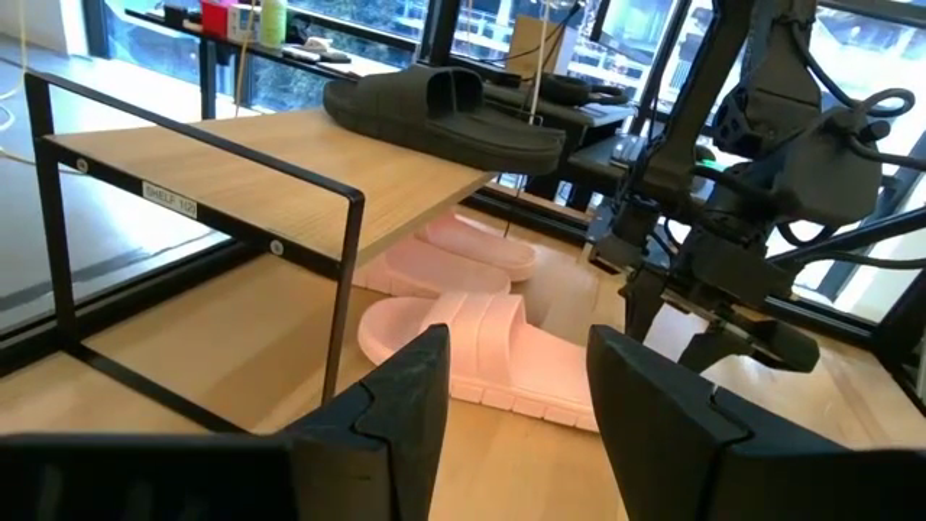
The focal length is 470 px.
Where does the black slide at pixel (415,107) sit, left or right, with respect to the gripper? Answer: left
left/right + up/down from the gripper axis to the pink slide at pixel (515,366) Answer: 0.027 meters right; 0.148 meters down
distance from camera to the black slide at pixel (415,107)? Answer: 0.410 meters
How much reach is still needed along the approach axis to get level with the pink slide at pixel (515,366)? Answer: 0.228 meters
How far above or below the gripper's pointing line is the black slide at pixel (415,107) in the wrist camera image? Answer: 0.045 meters up
